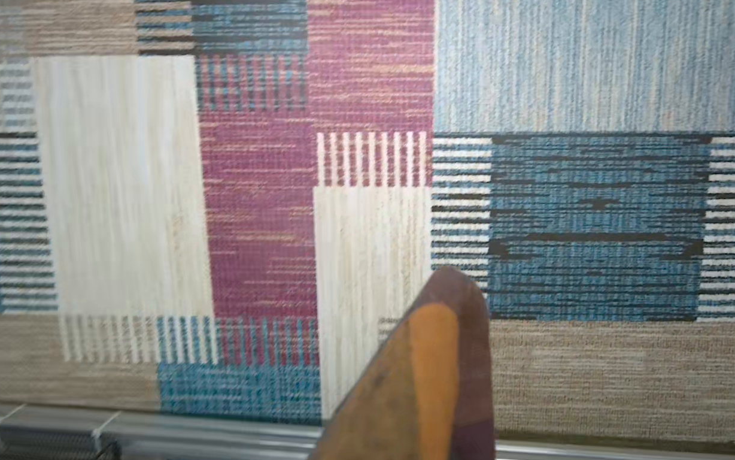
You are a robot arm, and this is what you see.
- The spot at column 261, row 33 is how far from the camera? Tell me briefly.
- I'd say 44.7 cm.
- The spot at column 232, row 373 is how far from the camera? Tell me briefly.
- I'd say 56.8 cm.
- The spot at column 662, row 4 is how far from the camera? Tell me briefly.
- I'd say 39.1 cm.
